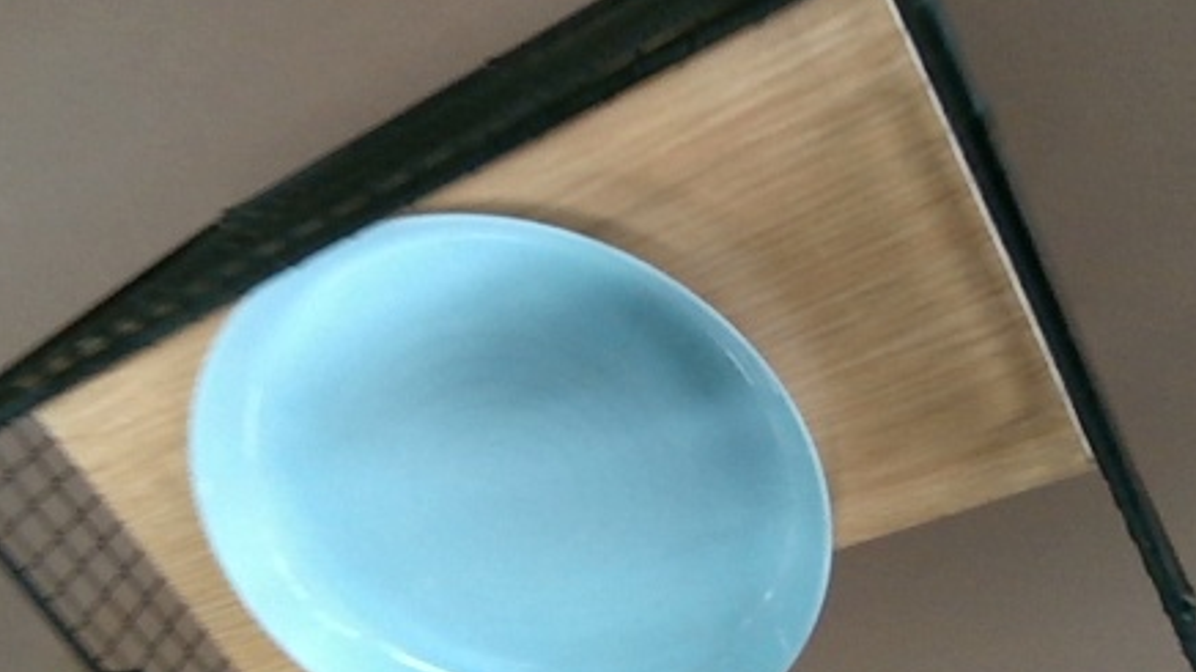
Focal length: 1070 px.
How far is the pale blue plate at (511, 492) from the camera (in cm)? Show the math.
Real span ≈ 18.3 cm
Edge pixels: (217, 343), (806, 638)
Span in the image = √((806 − 217)² + (638 − 343)²) = 659 px
Distance from the camera = focal length × real span ÷ span in the image = 1070 × 18.3 ÷ 659 = 29.7 cm
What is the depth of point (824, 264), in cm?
26.5
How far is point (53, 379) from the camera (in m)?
0.305
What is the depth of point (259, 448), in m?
0.315
